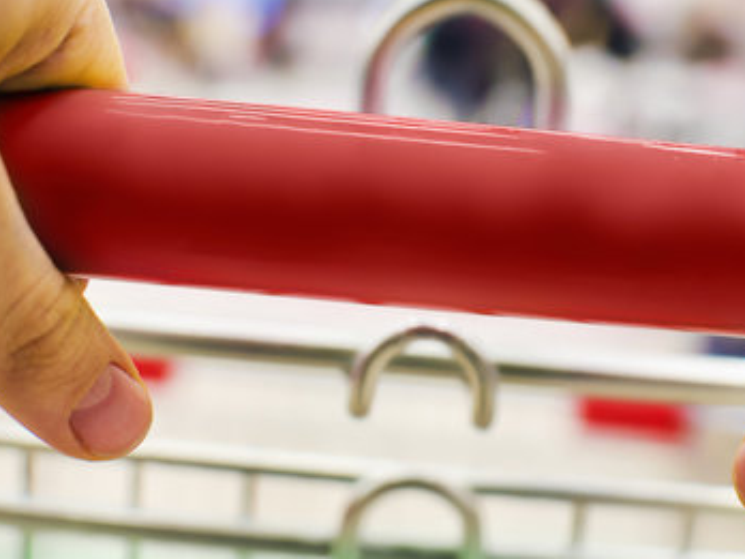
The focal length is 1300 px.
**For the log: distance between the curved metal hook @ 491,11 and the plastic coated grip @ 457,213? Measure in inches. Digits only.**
3.7

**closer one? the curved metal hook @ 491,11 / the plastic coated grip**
plastic coated grip

